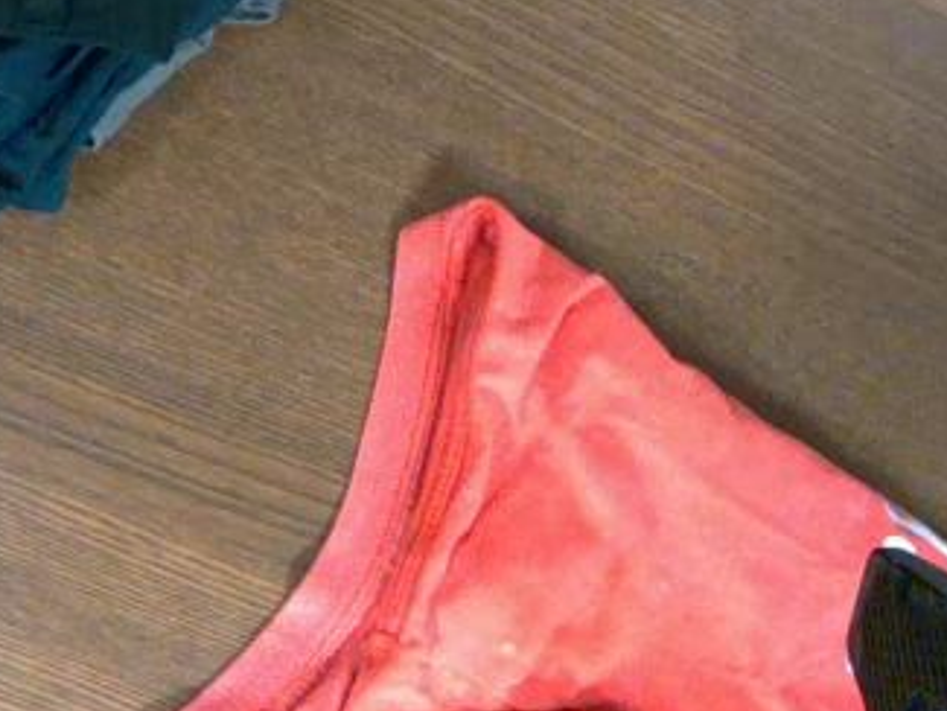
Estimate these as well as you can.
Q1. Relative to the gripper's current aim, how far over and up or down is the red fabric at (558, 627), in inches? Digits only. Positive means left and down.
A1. -2.0, +6.4

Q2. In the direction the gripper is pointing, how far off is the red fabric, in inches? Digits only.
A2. 5.9

